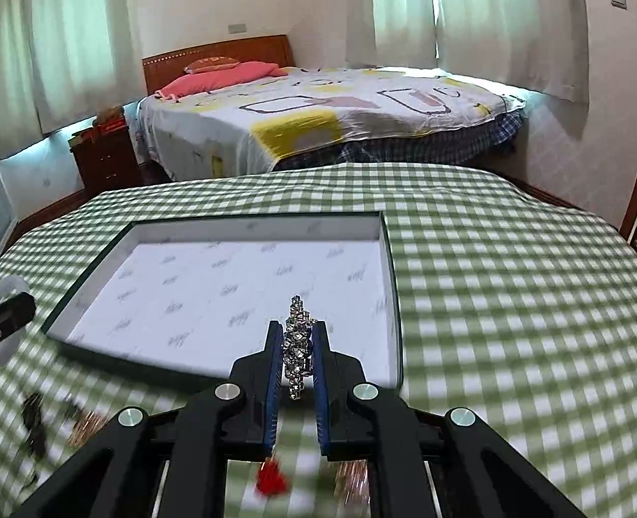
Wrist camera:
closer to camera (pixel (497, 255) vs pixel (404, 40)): pixel (497, 255)
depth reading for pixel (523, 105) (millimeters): 1207
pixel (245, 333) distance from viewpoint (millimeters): 259
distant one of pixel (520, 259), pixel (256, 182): pixel (256, 182)
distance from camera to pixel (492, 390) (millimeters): 195
